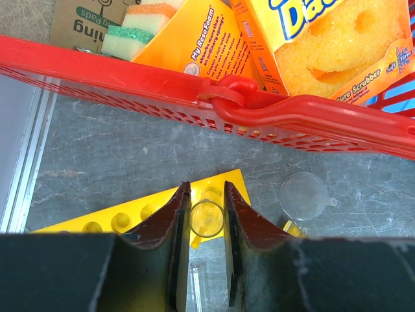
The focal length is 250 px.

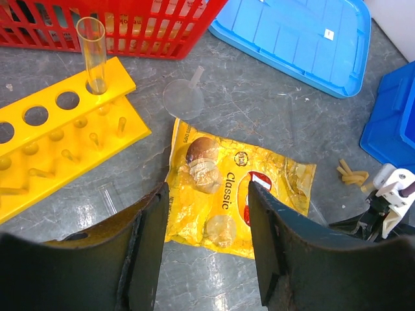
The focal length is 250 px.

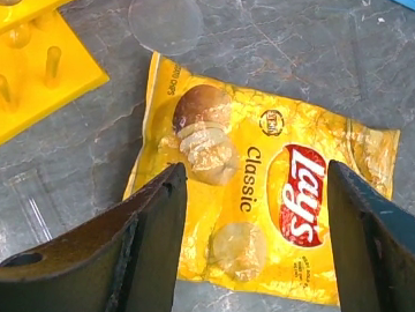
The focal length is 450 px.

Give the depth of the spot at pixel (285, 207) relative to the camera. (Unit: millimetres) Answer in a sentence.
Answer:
The distance between the lens and the spot at pixel (285, 207) is 374 millimeters.
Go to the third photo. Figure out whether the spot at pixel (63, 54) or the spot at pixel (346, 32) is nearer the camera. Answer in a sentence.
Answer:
From the camera's viewpoint, the closer of the spot at pixel (346, 32) and the spot at pixel (63, 54) is the spot at pixel (63, 54).
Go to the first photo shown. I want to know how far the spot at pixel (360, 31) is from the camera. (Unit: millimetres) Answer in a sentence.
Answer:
Seen from the camera, the spot at pixel (360, 31) lies at a depth of 176 millimeters.
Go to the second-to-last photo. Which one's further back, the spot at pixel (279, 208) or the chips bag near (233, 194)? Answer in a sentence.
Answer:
Ranking the spot at pixel (279, 208) and the chips bag near (233, 194) by depth, the farther comes out as the chips bag near (233, 194).
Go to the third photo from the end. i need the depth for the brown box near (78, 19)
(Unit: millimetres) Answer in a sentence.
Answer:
Measured from the camera, the brown box near (78, 19) is 198 millimeters away.
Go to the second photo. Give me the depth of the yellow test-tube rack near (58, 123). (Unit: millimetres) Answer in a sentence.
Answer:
From the look of it, the yellow test-tube rack near (58, 123) is 244 millimeters from the camera.
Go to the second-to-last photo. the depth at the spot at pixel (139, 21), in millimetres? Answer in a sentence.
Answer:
The photo places the spot at pixel (139, 21) at a depth of 280 millimeters.
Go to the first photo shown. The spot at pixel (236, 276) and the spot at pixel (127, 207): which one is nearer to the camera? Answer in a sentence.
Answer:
Of the spot at pixel (236, 276) and the spot at pixel (127, 207), the shallower in depth is the spot at pixel (236, 276).
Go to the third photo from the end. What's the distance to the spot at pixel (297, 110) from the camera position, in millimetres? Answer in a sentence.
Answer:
The distance between the lens and the spot at pixel (297, 110) is 103 millimeters.
